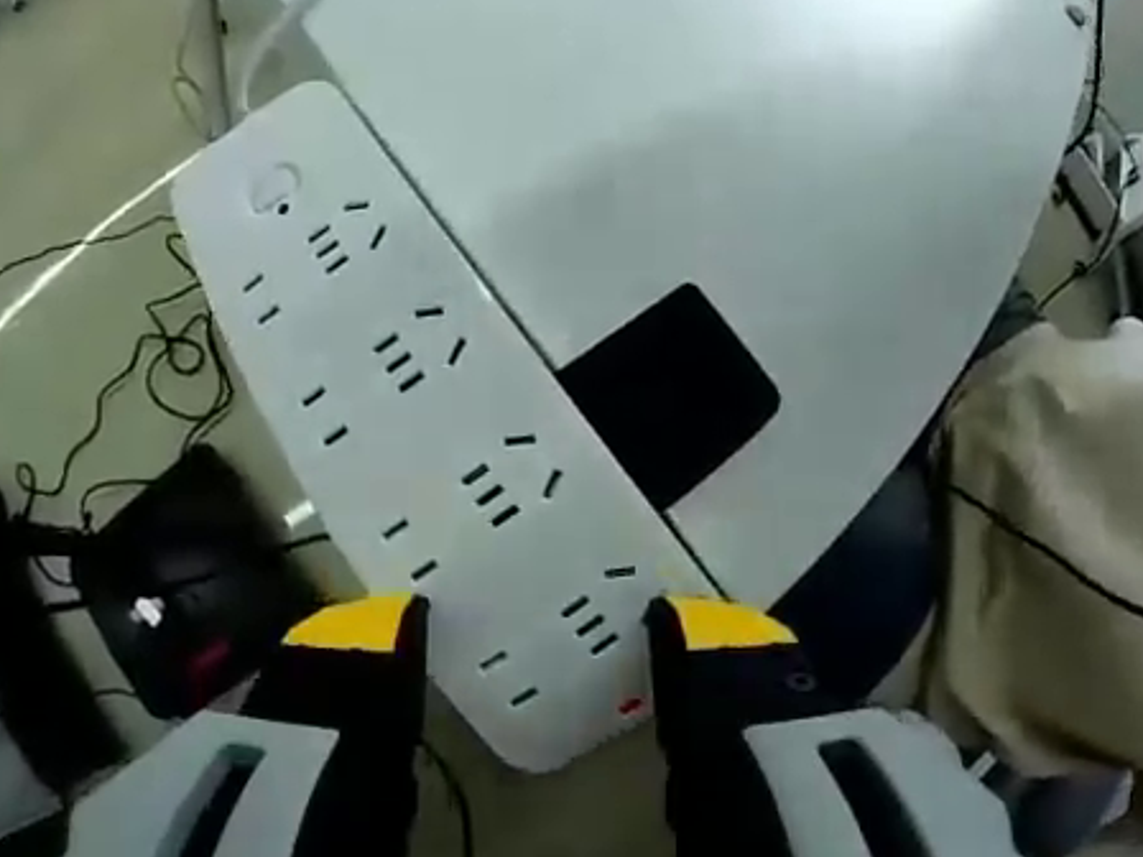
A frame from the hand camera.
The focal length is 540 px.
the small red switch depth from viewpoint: 0.11 m
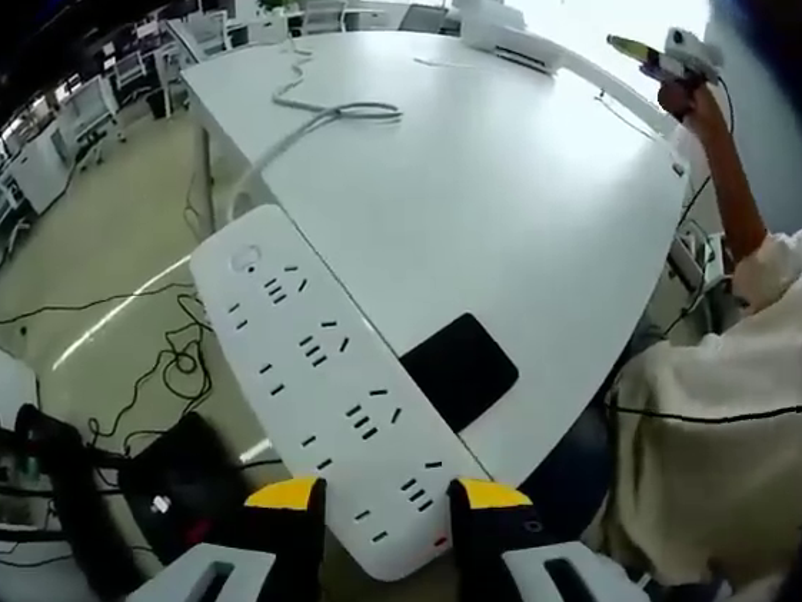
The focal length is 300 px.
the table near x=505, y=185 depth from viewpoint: 0.24 m
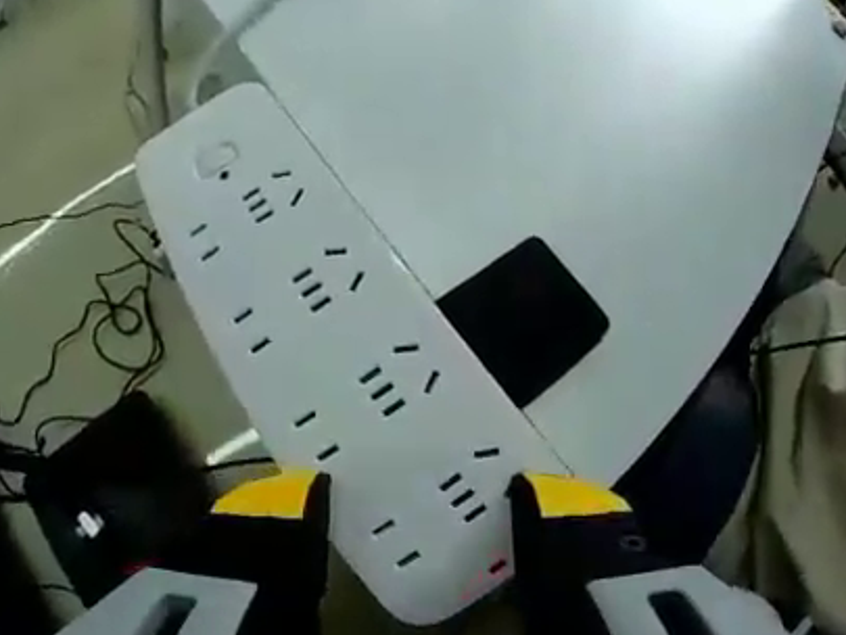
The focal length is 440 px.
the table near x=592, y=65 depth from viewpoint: 0.24 m
